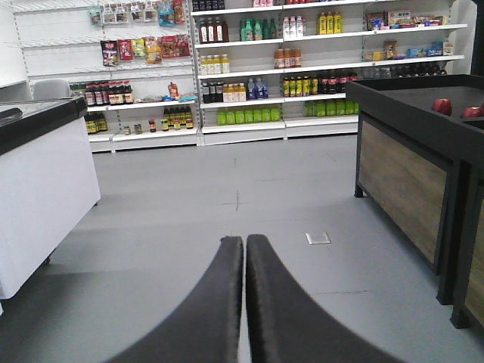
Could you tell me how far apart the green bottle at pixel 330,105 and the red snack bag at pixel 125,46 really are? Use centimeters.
~230.1cm

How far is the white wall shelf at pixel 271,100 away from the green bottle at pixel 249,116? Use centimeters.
~31.4cm

